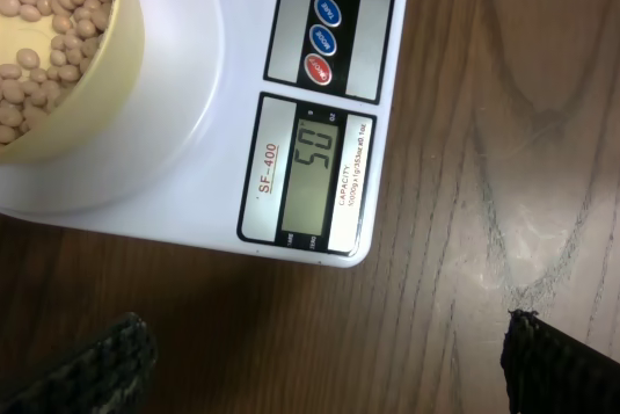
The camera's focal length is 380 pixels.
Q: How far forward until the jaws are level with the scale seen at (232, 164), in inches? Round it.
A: 3
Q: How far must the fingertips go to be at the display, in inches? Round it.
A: 4
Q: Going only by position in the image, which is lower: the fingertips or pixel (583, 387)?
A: pixel (583, 387)
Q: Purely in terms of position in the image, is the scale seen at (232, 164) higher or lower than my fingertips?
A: higher
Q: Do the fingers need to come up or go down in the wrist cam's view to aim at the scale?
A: up
